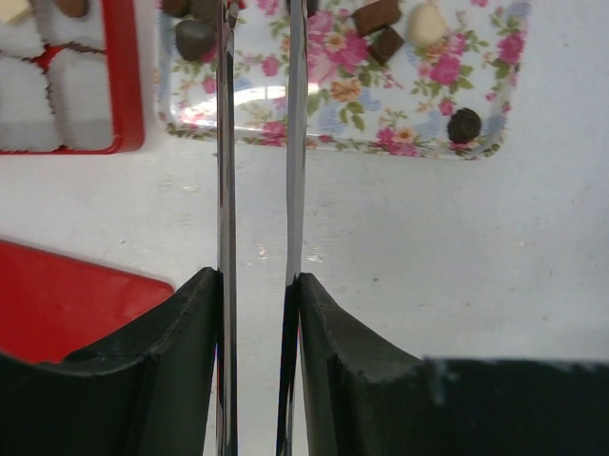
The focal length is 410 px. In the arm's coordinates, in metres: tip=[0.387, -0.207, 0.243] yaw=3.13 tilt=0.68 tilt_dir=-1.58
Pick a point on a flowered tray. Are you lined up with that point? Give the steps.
Flowered tray: pixel (383, 109)
Spot straight below the gripper: (270, 200)
Error right in the picture: about 0.097 m
Error up in the picture: about 0.080 m
Picture right, in the arm's axes = (cos(yaw), sin(yaw)) = (cos(3.13), sin(3.13)) = (-1.000, 0.012)
Picture up, in the arm's axes = (-sin(yaw), cos(yaw)) = (-0.012, -1.000)
Move = error right * picture right + error up * picture up = 0.097 * (-1.000, 0.012) + 0.080 * (-0.012, -1.000) = (-0.098, -0.079) m
New position = tip + move = (0.387, -0.207) + (-0.098, -0.079) = (0.289, -0.286) m
Length of the move = sqrt((-0.098)^2 + (-0.079)^2) = 0.126 m
Lined up (within 0.02 m)? 0.126 >= 0.02, so no
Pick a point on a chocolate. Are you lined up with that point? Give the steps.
Chocolate: pixel (463, 127)
Spot straight below the gripper: (270, 200)
Error right in the picture: about 0.162 m
Error up in the picture: about 0.066 m
Picture right, in the arm's axes = (cos(yaw), sin(yaw)) = (cos(3.13), sin(3.13)) = (-1.000, 0.012)
Picture up, in the arm's axes = (-sin(yaw), cos(yaw)) = (-0.012, -1.000)
Move = error right * picture right + error up * picture up = 0.162 * (-1.000, 0.012) + 0.066 * (-0.012, -1.000) = (-0.163, -0.064) m
New position = tip + move = (0.387, -0.207) + (-0.163, -0.064) = (0.224, -0.271) m
Length of the move = sqrt((-0.163)^2 + (-0.064)^2) = 0.175 m
Lined up (within 0.02 m)? 0.175 >= 0.02, so no
